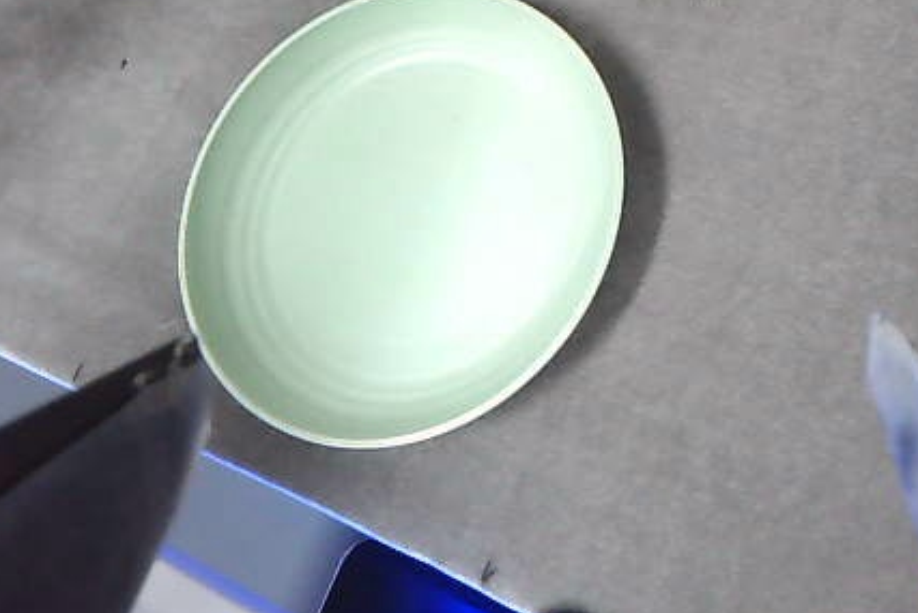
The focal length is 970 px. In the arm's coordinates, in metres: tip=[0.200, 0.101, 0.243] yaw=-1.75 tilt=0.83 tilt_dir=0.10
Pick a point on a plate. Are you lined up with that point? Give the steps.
Plate: pixel (405, 201)
Going straight down, the gripper lands at: (732, 516)
Offset right in the picture ≈ -0.130 m
Offset up in the picture ≈ 0.128 m
Picture right, in the arm's axes = (cos(yaw), sin(yaw)) = (cos(-1.75), sin(-1.75)) = (-0.178, -0.984)
Picture up, in the arm's axes = (-sin(yaw), cos(yaw)) = (0.984, -0.178)
Move = offset right × picture right + offset up × picture up = -0.130 × (-0.178, -0.984) + 0.128 × (0.984, -0.178) = (0.149, 0.105) m
Target = tip + move = (0.200, 0.101) + (0.149, 0.105) = (0.349, 0.206) m
Length of the move = √(0.149² + 0.105²) = 0.182 m
Lined up (within 0.02 m)? 0.182 ≥ 0.02, so no
